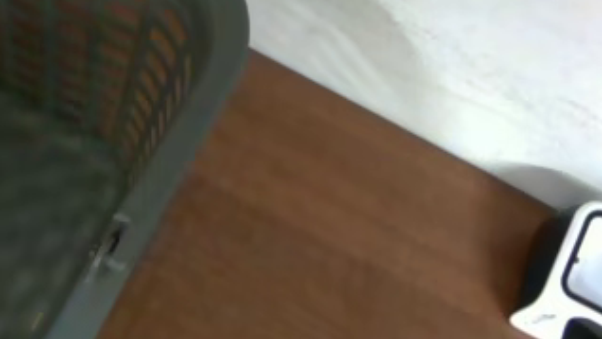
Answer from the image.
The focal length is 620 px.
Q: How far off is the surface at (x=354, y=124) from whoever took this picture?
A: It's about 64.3 cm away.
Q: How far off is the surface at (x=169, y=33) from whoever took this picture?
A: It's about 35.0 cm away.
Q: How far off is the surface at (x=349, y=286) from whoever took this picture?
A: It's about 57.7 cm away.
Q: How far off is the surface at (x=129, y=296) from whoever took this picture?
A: It's about 51.4 cm away.
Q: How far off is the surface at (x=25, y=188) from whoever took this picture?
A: It's about 49.1 cm away.
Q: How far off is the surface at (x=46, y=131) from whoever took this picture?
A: It's about 51.2 cm away.
